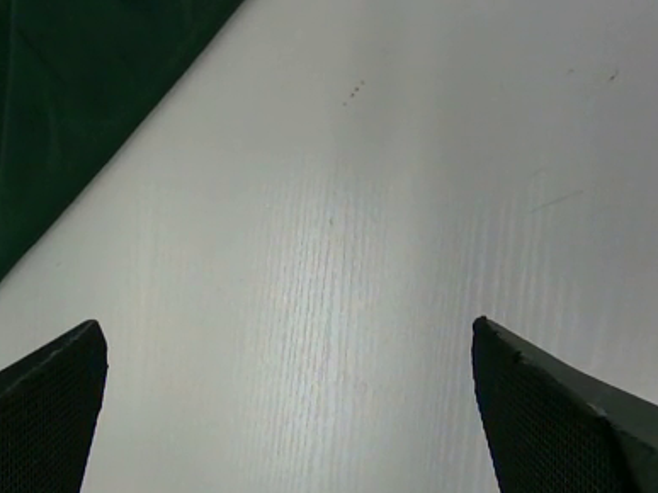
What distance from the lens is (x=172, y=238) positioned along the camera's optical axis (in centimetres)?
34.3

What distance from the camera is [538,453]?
109mm

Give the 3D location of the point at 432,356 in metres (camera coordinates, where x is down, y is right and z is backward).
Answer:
(0.048, 0.045, -0.295)

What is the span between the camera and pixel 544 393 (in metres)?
0.106

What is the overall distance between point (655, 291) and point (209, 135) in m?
0.210

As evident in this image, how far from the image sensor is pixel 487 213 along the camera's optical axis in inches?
11.09

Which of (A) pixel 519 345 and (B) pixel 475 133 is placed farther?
(B) pixel 475 133

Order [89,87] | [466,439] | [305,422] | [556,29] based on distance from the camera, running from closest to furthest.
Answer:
[556,29], [466,439], [305,422], [89,87]

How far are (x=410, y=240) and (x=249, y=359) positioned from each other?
0.335ft

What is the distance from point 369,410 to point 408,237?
82mm

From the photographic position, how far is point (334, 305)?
31.1 cm

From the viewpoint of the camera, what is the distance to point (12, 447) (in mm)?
96

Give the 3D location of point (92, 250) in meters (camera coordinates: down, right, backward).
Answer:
(0.002, -0.132, -0.364)

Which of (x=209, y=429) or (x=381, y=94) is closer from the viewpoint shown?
(x=381, y=94)

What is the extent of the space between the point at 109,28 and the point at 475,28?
0.633 feet

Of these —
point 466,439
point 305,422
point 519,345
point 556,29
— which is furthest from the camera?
point 305,422

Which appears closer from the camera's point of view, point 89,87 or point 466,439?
point 466,439

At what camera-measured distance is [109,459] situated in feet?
1.217

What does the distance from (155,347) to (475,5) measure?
0.230 m

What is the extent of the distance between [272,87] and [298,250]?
0.078 m

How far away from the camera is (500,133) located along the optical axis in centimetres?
27.7

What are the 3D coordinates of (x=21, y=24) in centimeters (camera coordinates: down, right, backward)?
(-12.8, -17.8, -37.1)

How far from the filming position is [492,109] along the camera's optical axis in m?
0.277
